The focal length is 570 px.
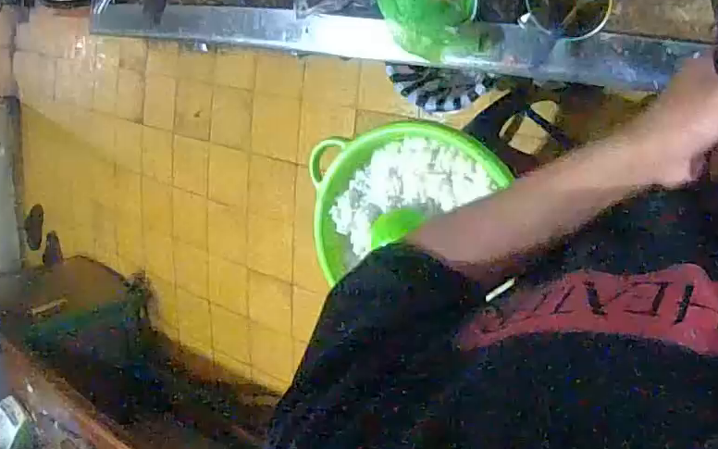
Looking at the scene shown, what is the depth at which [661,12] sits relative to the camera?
61.4 cm

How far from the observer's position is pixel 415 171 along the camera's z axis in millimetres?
865

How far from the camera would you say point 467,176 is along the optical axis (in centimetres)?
81.9

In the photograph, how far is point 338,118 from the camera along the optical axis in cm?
163.4

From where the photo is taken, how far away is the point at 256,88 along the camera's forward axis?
175.3cm

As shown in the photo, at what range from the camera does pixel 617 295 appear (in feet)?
0.830

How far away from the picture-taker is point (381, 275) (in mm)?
412

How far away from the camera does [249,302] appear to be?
1930 millimetres
